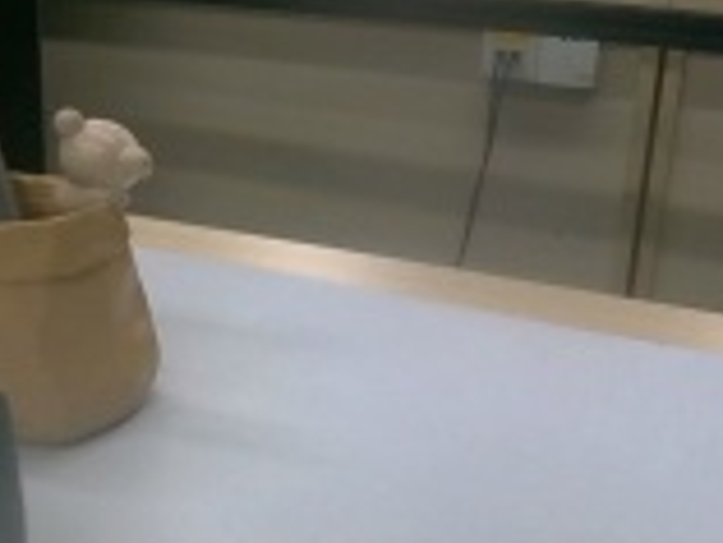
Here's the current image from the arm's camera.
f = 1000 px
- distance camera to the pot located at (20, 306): 0.32 m
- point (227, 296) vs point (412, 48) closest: point (227, 296)
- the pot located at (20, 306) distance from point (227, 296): 0.15 m
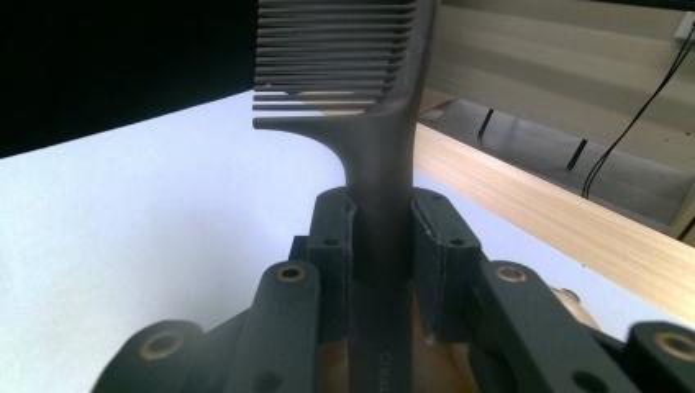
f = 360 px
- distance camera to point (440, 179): 0.33 m
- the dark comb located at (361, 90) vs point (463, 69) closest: the dark comb located at (361, 90)
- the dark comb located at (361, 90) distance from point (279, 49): 0.02 m
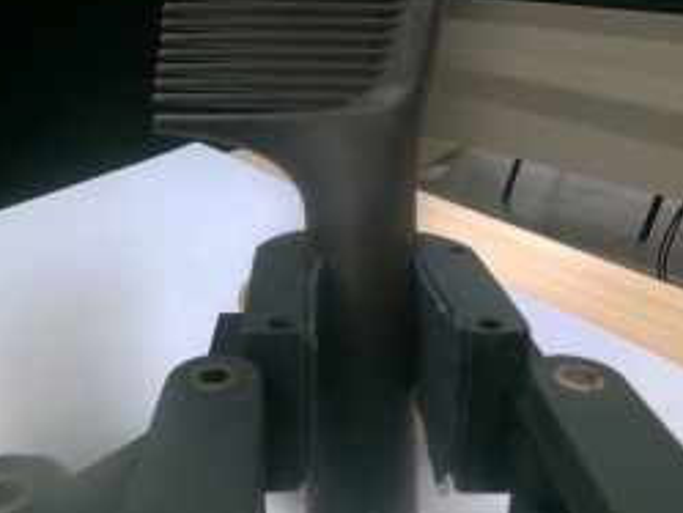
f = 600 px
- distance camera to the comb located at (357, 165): 0.09 m
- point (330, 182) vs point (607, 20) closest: point (330, 182)
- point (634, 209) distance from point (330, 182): 1.98 m
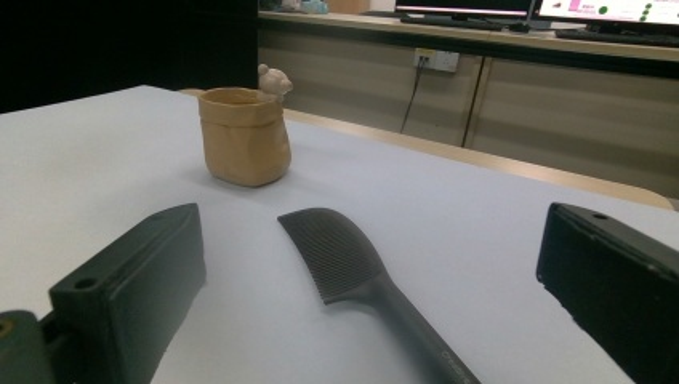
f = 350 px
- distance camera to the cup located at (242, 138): 0.31 m
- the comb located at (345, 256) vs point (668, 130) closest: the comb located at (345, 256)
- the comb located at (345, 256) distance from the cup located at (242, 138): 0.14 m
